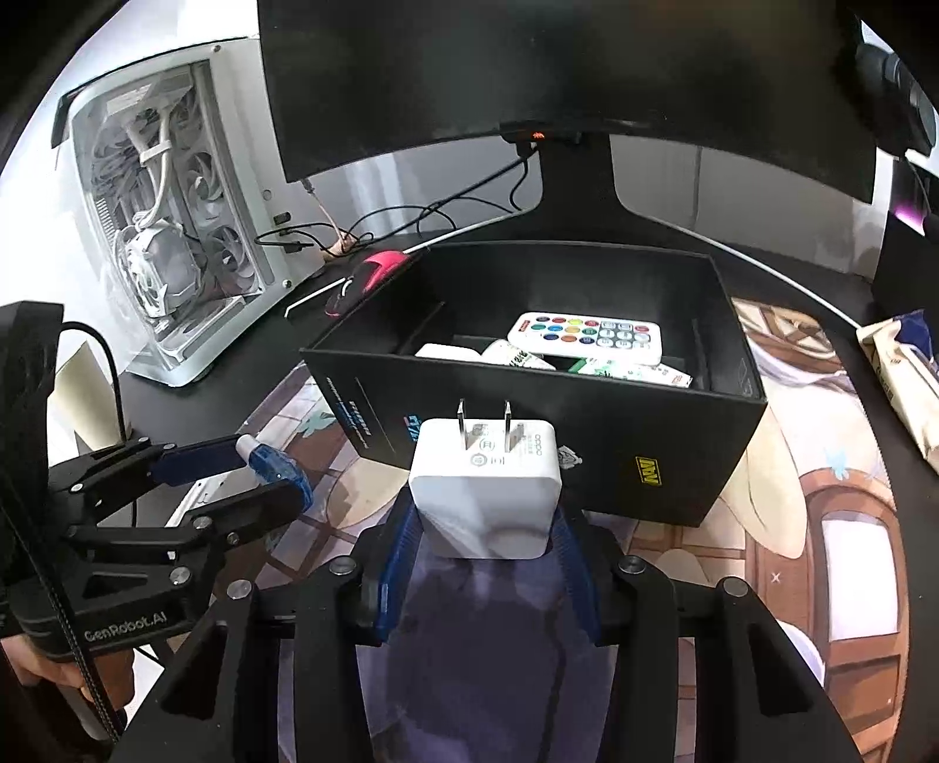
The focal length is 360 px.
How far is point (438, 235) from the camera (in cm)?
48.9
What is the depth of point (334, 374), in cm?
14.0
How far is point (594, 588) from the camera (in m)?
0.070
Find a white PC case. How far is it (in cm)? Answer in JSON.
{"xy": [191, 311], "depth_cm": 39.4}
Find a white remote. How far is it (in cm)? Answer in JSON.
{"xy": [565, 335], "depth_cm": 19.1}
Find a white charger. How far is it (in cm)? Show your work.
Location: (484, 480)
Edge pixels: (409, 477), (560, 483)
Span in pixels = √((560 − 409)² + (483 − 477)²) = 151 px
Real span ≈ 4.4 cm
Distance = focal length × real span / span in pixels = 360 × 4.4 / 151 = 10.5 cm
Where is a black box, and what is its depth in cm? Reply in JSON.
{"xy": [657, 451], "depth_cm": 10.8}
